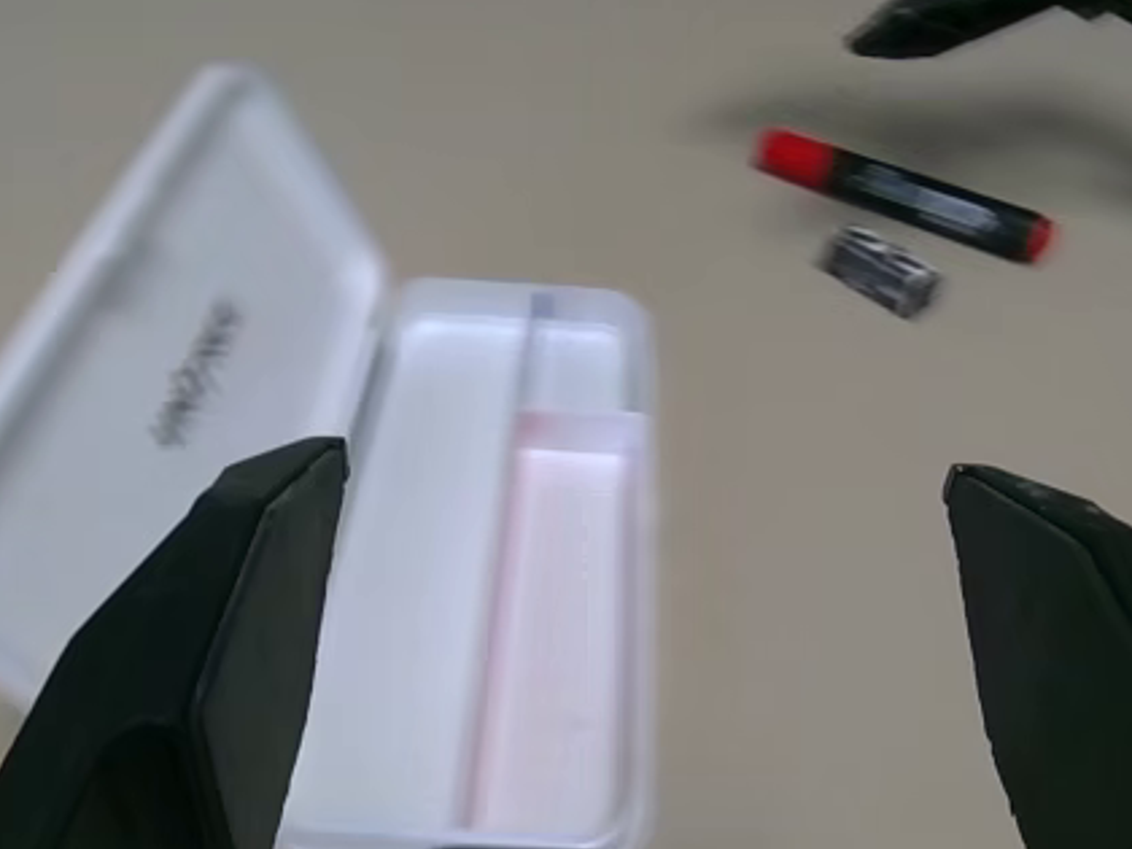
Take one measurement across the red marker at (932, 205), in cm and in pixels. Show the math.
Actual size ~ 12.2 cm
Edges: (760, 148), (1049, 244)
Size in the image = sqrt((1049 - 760)**2 + (244 - 148)**2) = 305 px
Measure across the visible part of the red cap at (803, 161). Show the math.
Actual size ~ 3.3 cm
Edges: (758, 146), (829, 170)
Size in the image = sqrt((829 - 758)**2 + (170 - 146)**2) = 75 px
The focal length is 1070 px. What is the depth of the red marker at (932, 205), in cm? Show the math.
Distance = focal length * actual size / size in the image = 1070 * 12.2 / 305 = 42.8 cm
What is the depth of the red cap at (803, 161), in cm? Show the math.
Distance = focal length * actual size / size in the image = 1070 * 3.3 / 75 = 47.1 cm
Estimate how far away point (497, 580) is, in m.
0.283
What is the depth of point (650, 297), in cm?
38.5
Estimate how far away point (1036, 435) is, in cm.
33.9
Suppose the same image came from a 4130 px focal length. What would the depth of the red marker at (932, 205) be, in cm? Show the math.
Distance = focal length * actual size / size in the image = 4130 * 12.2 / 305 = 165.2 cm
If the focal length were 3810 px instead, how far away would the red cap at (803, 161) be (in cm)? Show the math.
Distance = focal length * actual size / size in the image = 3810 * 3.3 / 75 = 167.6 cm
